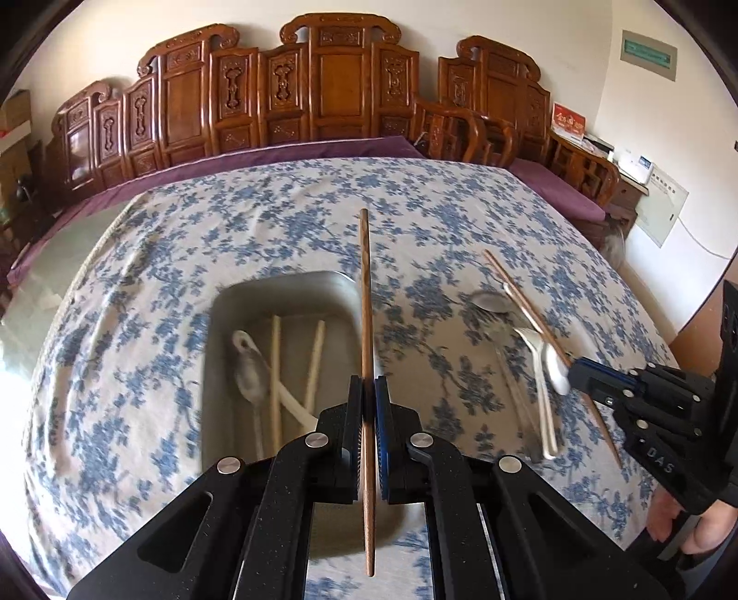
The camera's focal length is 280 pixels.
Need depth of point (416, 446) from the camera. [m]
0.077 m
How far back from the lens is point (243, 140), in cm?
96.8 cm
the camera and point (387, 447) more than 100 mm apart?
no
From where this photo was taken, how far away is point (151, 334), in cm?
24.3 cm
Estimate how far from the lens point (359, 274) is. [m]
0.321 m
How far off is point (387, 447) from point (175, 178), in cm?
118.4 cm
